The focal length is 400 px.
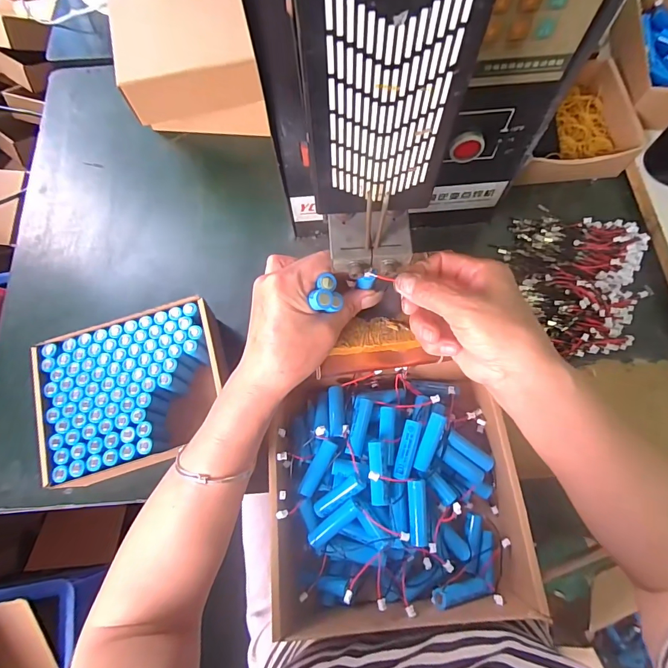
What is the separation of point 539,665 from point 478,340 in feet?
0.685

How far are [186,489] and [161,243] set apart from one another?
12.04 inches

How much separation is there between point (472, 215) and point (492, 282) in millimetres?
229

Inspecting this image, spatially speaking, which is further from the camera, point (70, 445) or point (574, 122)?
point (574, 122)

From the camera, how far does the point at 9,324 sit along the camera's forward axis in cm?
46.1

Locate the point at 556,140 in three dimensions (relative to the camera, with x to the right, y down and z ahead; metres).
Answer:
(0.262, -0.227, 0.473)

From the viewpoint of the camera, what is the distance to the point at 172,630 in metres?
0.286

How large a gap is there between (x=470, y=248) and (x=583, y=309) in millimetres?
139

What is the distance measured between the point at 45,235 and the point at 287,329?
399mm

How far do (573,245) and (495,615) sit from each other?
352 millimetres

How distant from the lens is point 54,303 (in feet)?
1.520

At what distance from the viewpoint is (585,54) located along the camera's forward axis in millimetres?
279

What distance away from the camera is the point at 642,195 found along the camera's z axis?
0.455 m

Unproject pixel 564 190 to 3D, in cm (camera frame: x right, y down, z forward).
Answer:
(28.0, -17.4, 48.7)

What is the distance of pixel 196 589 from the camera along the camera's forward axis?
0.977ft

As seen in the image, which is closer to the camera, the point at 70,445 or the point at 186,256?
the point at 70,445

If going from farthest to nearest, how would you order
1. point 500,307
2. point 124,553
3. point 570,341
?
1. point 570,341
2. point 124,553
3. point 500,307

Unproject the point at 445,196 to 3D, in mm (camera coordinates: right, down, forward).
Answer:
(117, -144, 422)

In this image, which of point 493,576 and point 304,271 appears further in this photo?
point 493,576

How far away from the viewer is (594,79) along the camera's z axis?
1.638 feet

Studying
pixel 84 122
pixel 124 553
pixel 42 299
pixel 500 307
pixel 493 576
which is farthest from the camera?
pixel 84 122

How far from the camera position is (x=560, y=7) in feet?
0.820

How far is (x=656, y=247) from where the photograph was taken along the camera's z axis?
1.424ft
